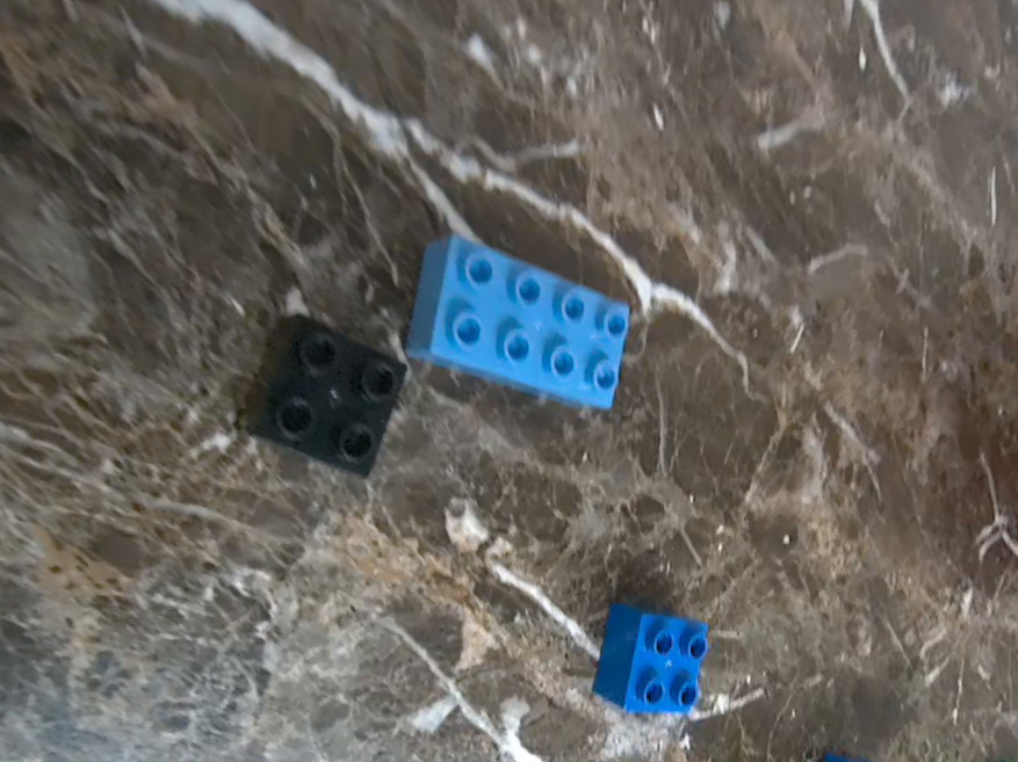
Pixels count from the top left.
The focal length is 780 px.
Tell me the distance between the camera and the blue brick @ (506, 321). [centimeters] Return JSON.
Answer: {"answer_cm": 22.7}
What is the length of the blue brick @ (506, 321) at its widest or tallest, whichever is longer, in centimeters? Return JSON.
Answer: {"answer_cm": 6.5}
